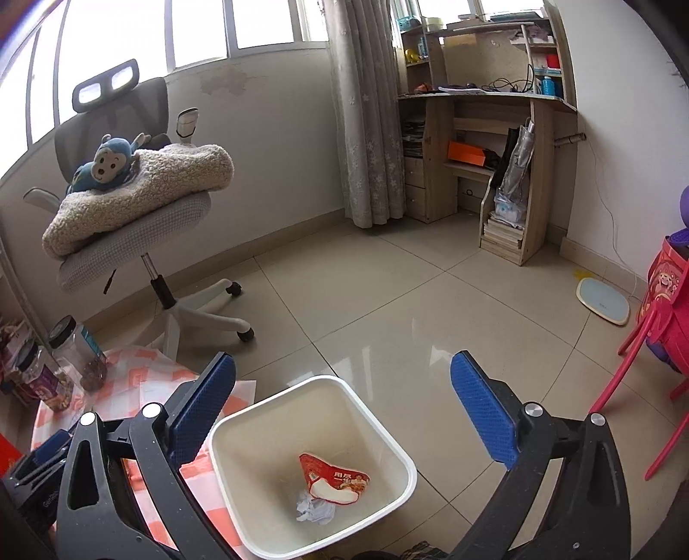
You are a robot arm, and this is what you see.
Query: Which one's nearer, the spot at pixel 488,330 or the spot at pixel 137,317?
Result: The spot at pixel 488,330
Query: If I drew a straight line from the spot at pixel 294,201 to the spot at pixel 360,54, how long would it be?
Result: 853 millimetres
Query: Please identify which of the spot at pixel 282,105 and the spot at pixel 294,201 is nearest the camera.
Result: The spot at pixel 282,105
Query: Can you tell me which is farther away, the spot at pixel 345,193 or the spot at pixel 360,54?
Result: The spot at pixel 345,193
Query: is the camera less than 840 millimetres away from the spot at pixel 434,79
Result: No
